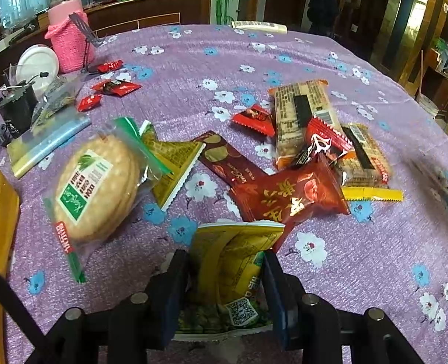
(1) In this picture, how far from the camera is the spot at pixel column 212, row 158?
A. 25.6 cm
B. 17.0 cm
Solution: B
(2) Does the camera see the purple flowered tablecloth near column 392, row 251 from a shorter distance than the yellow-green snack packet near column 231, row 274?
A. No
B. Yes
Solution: A
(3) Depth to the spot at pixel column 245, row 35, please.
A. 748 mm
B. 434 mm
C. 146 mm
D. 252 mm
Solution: B
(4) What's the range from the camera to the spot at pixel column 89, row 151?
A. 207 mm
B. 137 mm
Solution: B
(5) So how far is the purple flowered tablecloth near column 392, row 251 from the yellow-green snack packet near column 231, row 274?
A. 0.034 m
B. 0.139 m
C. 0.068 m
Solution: B
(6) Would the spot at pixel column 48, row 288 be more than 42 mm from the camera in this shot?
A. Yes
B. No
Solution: A
